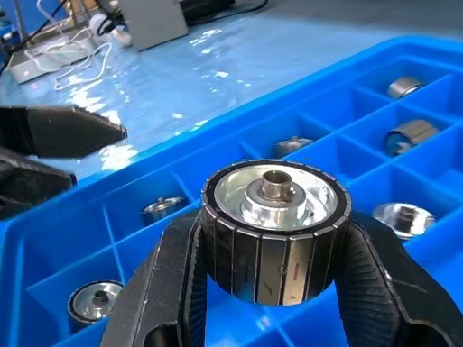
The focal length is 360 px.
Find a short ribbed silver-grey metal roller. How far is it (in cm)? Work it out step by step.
Location: (274, 214)
Endpoints: (203, 232), (344, 232)
Size in the image = 344 - 203 = 141 px
Real size ~ 3.2 cm
Distance = focal length * real size / size in the image = 360 * 3.2 / 141 = 8.2 cm
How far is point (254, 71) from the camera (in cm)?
49.7
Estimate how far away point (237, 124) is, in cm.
26.7
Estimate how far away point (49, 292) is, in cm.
20.6
